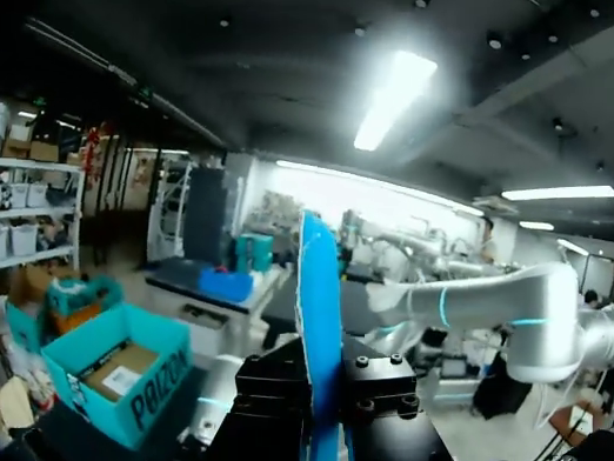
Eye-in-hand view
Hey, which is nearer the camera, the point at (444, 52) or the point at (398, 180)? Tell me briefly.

Going with the point at (444, 52).

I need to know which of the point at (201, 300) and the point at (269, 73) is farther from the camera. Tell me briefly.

Looks like the point at (269, 73).

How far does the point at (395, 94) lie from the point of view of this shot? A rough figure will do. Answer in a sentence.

It's about 1.9 metres away.

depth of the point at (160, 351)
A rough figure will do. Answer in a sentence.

The depth is 0.7 metres.

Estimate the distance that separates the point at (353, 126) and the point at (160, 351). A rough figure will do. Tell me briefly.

Straight line: 3.7 metres.

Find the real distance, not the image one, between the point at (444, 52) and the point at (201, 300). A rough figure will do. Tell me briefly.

Looks like 2.7 metres.

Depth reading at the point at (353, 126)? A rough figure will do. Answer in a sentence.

The depth is 3.5 metres.

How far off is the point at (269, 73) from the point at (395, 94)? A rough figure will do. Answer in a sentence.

It's about 1.6 metres.

